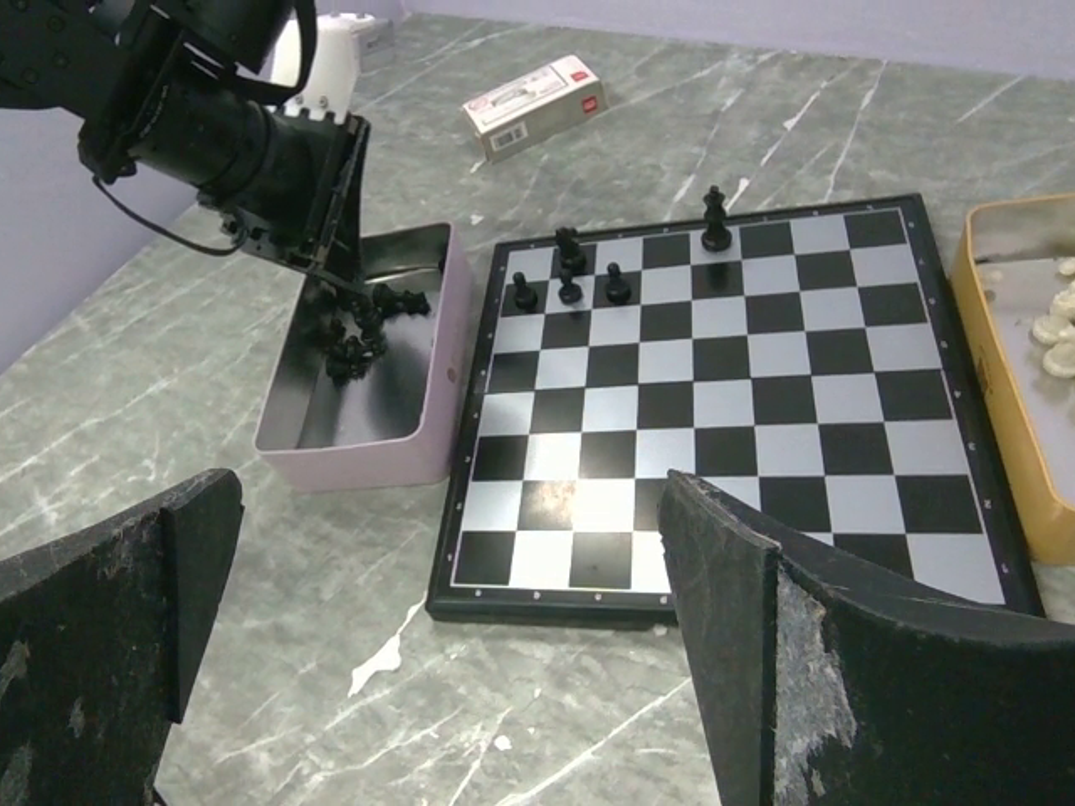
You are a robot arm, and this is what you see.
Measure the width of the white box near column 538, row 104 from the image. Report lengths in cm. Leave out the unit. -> 5.9
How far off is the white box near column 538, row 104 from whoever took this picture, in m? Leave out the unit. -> 0.611
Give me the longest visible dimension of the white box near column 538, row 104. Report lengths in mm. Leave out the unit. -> 113
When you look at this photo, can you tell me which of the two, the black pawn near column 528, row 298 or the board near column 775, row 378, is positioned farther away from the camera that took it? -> black pawn
